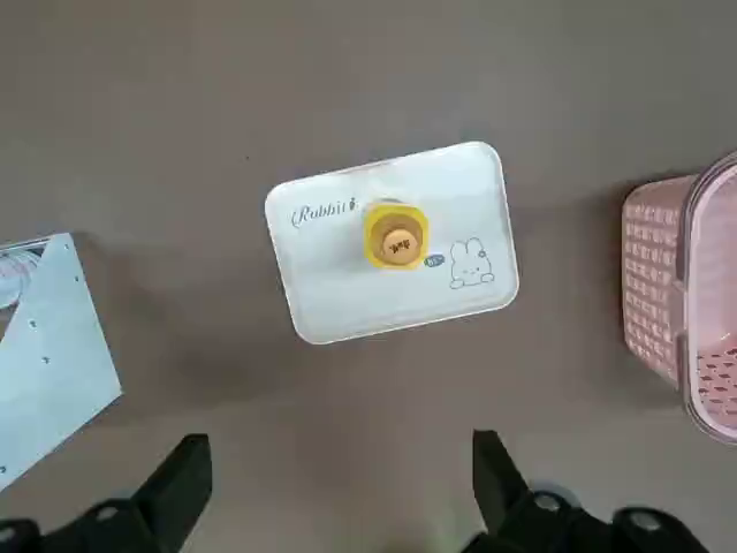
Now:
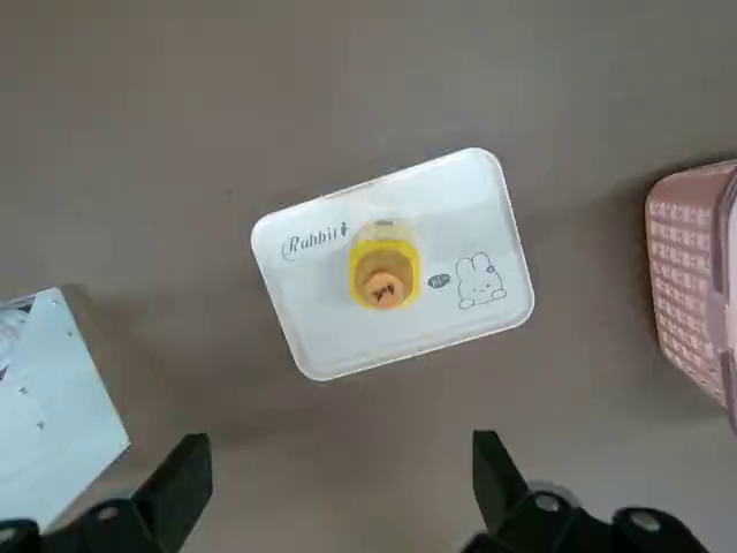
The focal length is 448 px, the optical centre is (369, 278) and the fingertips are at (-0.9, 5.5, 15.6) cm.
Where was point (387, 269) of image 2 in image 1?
[404, 227]
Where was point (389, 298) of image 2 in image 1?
[405, 252]
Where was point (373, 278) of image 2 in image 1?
[391, 234]
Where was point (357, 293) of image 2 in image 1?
[371, 252]
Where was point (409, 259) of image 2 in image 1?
[420, 226]
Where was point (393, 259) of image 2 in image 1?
[409, 221]
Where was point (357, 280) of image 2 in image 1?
[371, 241]
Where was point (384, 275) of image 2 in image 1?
[401, 232]
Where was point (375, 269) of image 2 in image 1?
[393, 227]
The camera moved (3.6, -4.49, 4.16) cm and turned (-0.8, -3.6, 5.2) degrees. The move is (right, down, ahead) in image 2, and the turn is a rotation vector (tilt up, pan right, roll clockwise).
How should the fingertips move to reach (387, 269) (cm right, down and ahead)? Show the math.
Same point in image 1: (404, 227)
Lens distortion: small
Corrected for the turn = (404, 227) rotated by (0.8, 3.6, -5.2) degrees = (427, 216)
Disparity in y = 216 - 269 = -53 px
Pixels from centre = 216 - 278 = -62 px
Depth = (focal length * move down - pixels from centre * move ahead) / disparity = (448 * (-4.49) - (-62) * 4.16) / (-53) = (-2011.52 - (-257.92)) / (-53) = -1753.6 / (-53) = 33.1 cm
Right of the camera = (x - centre x) * depth / focal length = (387 - 369) * 33.1 / 448 = 1.3 cm
Down from the camera = (y - centre y) * depth / focal length = (269 - 278) * 33.1 / 448 = -0.7 cm
From the fingertips = (right, down, depth) - fingertips = (1.3, -0.7, 33.1) - (-0.9, 5.5, 15.6) = (2.2, -6.2, 17.5) cm
Between the fingers? no
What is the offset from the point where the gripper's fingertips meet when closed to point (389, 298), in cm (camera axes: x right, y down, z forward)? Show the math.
Same point in image 1: (405, 252)
Lens distortion: small
Corrected for the turn = (405, 252) rotated by (0.8, 3.6, -5.2) degrees = (431, 241)
Disparity in y = 241 - 298 = -57 px
Pixels from centre = 241 - 278 = -37 px
Depth = (focal length * move down - pixels from centre * move ahead) / disparity = (448 * (-4.49) - (-37) * 4.16) / (-57) = (-2011.52 - (-153.92)) / (-57) = -1857.6 / (-57) = 32.6 cm
Right of the camera = (x - centre x) * depth / focal length = (389 - 369) * 32.6 / 448 = 1.5 cm
Down from the camera = (y - centre y) * depth / focal length = (298 - 278) * 32.6 / 448 = 1.5 cm
From the fingertips = (right, down, depth) - fingertips = (1.5, 1.5, 32.6) - (-0.9, 5.5, 15.6) = (2.4, -4.0, 17.0) cm
Between the fingers? no
